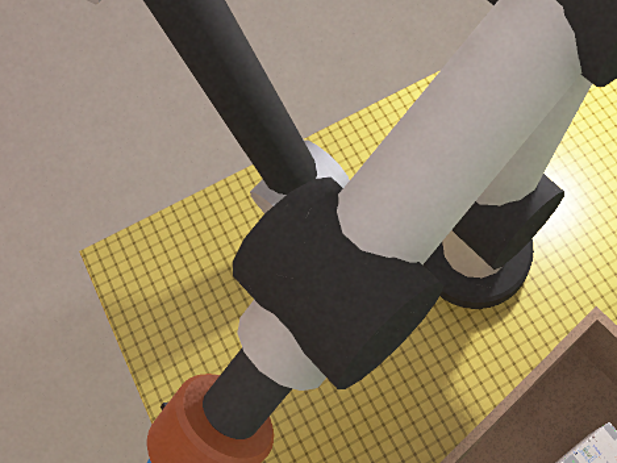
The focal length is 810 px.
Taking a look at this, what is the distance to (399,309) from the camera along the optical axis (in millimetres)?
499

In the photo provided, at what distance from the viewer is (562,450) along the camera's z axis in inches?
33.05

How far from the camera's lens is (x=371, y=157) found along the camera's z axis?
54.0 centimetres

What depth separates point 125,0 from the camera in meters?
2.273

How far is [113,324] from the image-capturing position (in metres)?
0.953

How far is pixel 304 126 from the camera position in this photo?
2.067 meters

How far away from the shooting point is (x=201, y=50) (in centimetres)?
60.7
